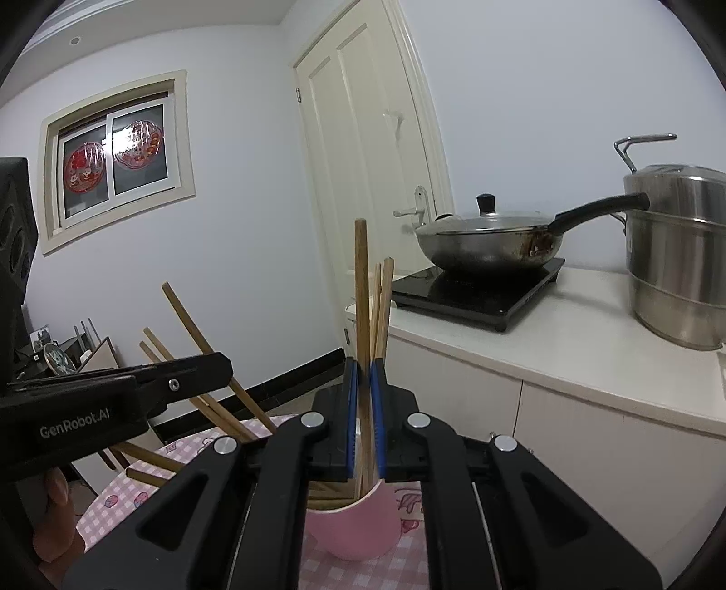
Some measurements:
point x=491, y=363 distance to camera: 0.32 m.
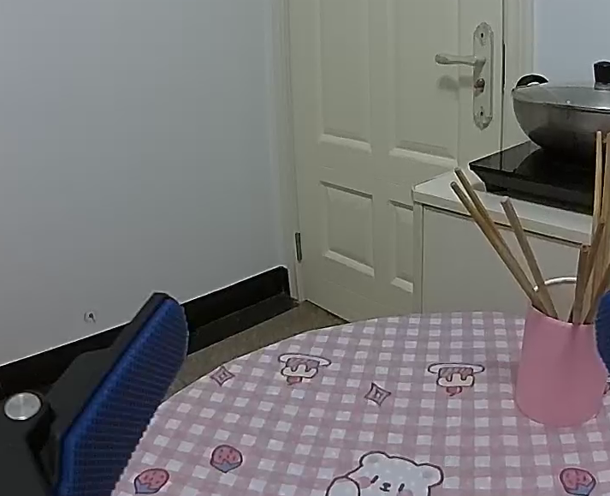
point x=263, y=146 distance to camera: 1.89 m.
